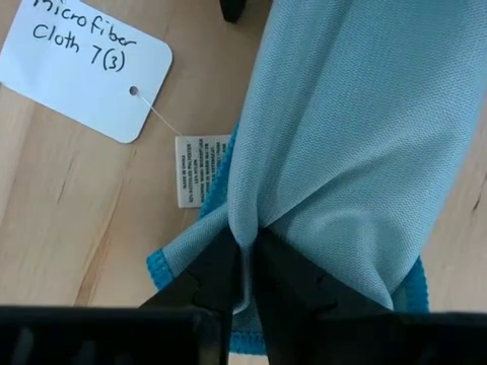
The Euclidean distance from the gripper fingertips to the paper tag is 7.4 centimetres.
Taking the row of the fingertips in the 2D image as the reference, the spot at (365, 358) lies below it.
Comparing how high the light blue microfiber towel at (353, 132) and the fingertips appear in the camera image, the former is higher.
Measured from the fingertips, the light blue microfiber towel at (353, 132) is 4.8 centimetres away.
